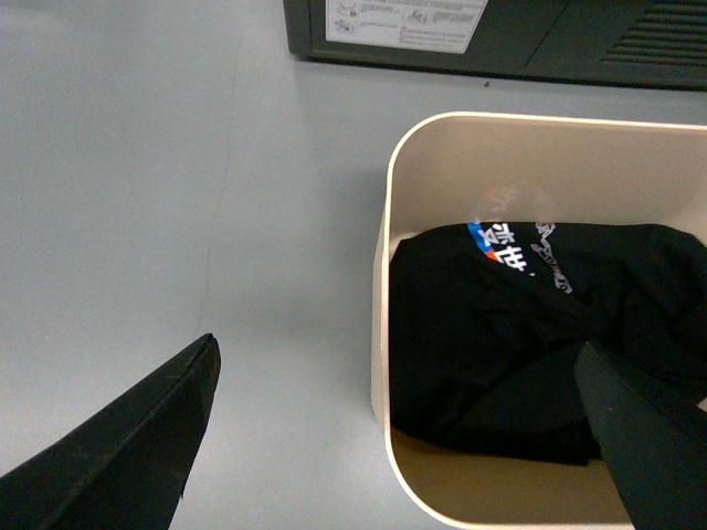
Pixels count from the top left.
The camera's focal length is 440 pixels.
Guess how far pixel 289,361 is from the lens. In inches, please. 18.6
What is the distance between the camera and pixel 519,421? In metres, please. 0.396
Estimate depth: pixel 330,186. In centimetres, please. 53.0
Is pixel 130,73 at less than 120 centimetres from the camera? Yes.
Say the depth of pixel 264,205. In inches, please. 20.5
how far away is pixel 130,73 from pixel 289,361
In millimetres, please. 420
